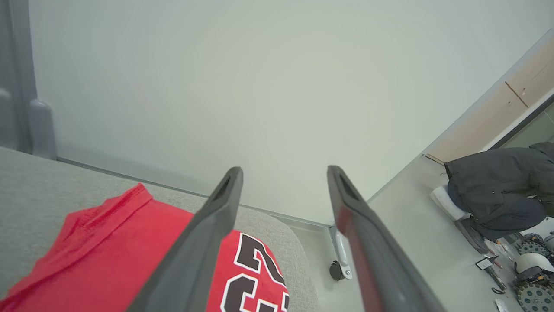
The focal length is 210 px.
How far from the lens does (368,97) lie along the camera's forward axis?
0.54 m

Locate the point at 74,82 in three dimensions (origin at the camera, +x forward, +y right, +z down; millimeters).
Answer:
(425, -418, -149)

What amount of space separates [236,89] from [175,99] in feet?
0.45

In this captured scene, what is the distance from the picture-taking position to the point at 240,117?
528 mm

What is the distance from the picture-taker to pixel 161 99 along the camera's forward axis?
0.47 meters

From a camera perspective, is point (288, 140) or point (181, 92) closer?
point (181, 92)

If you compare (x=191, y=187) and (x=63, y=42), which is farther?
(x=191, y=187)

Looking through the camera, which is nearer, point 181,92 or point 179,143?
point 181,92

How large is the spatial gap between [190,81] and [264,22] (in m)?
0.19

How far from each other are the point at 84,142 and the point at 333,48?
630 mm

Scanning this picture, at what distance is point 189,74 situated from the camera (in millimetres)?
448

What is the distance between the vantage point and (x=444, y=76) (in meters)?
0.52

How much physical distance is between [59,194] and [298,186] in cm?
58.8

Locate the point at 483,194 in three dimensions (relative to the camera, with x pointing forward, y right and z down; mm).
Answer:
(1318, 1327, 253)

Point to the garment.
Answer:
[107,242]

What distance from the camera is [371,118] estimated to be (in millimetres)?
580

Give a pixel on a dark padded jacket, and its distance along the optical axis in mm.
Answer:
(498, 190), 1232 mm

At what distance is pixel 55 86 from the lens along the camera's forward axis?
16.66 inches

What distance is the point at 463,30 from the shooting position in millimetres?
447
